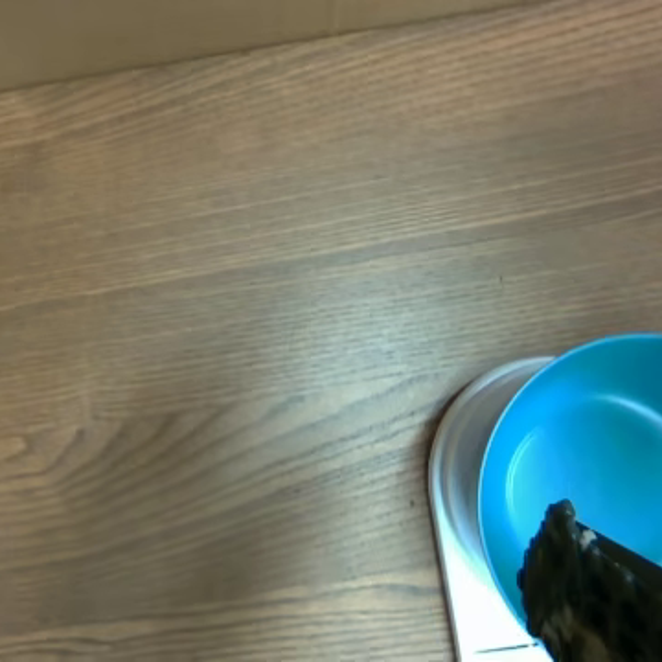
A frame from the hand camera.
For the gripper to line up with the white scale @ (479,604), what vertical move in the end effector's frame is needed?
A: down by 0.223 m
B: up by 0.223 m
A: down by 0.223 m
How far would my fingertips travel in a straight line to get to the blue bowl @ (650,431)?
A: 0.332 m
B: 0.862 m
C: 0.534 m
A: 0.332 m
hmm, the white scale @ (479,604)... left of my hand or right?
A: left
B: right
B: right
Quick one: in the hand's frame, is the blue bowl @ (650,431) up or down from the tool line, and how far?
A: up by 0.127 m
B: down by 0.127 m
B: down by 0.127 m
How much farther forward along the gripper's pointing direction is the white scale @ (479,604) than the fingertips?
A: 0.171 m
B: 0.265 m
A: 0.171 m
